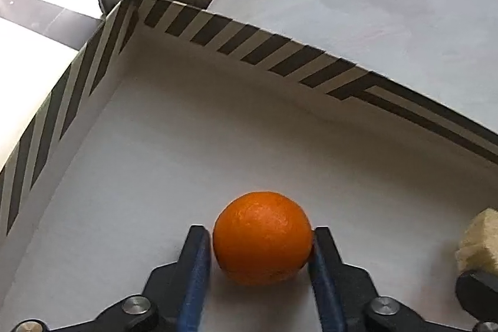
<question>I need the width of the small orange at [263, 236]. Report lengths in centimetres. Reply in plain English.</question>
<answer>3.0 cm wide.</answer>
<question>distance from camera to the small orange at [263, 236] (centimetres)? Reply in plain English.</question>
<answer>Maybe 10.3 cm.</answer>
